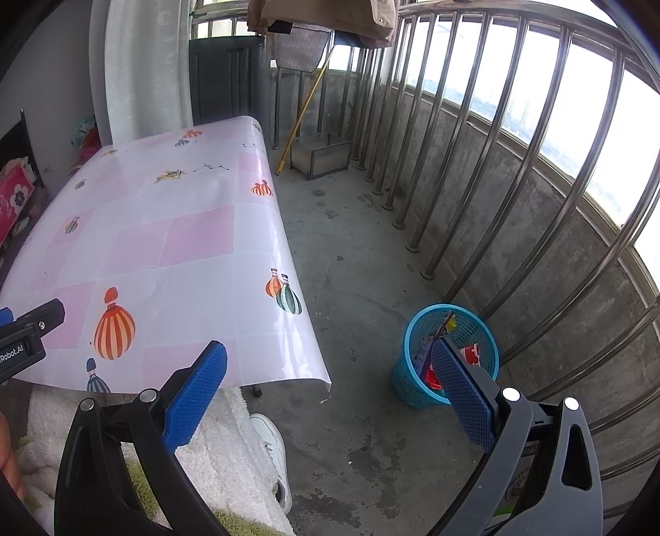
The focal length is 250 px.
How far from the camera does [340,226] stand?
108.8 cm

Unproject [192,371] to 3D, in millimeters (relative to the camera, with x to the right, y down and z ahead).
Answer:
(-51, 38, 82)

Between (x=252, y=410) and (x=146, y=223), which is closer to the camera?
(x=146, y=223)

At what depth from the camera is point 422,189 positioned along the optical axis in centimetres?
100.4

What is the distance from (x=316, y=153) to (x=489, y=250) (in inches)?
38.85

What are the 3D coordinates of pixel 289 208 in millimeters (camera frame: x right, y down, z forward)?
(-175, -294, 1144)

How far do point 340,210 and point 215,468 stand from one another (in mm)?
1119

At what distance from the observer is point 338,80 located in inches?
53.80

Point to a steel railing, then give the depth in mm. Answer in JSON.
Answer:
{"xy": [527, 163], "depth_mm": 437}

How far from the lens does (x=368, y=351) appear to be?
0.717m

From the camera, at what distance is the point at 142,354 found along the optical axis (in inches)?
7.06

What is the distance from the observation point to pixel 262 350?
202mm

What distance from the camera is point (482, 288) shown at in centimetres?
78.2

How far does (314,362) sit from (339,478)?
495 mm

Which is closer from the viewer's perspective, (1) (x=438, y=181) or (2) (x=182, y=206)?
(2) (x=182, y=206)

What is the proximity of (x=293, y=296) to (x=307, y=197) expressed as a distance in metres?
1.048

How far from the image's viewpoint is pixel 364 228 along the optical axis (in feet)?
3.607

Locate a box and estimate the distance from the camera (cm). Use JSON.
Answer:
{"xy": [322, 155], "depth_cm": 130.2}

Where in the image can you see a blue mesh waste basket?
[413, 367]

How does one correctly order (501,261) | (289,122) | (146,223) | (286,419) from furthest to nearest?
(289,122) → (501,261) → (286,419) → (146,223)
